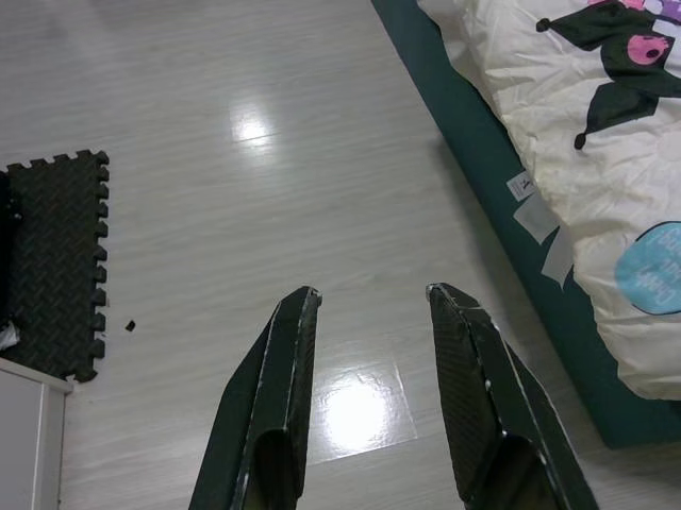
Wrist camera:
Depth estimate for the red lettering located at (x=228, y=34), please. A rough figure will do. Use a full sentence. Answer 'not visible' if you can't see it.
not visible
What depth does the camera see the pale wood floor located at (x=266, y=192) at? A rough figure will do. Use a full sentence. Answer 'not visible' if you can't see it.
In camera coordinates, the pale wood floor located at (x=266, y=192) has a depth of 97 cm.
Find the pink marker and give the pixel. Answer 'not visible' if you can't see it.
not visible
